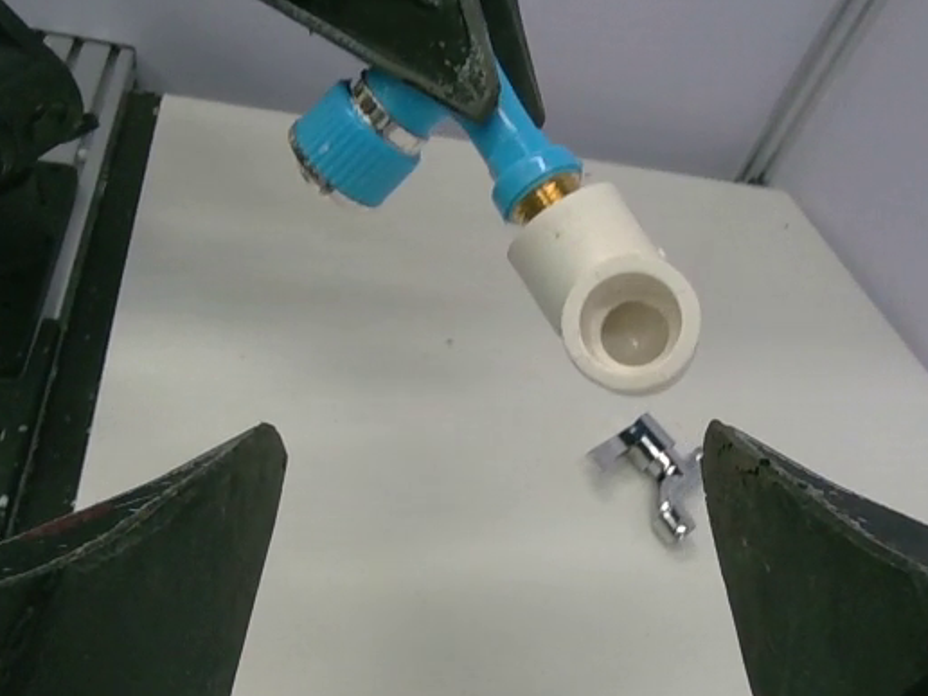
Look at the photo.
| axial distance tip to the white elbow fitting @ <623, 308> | 4.7 cm |
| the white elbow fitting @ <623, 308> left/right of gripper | right |
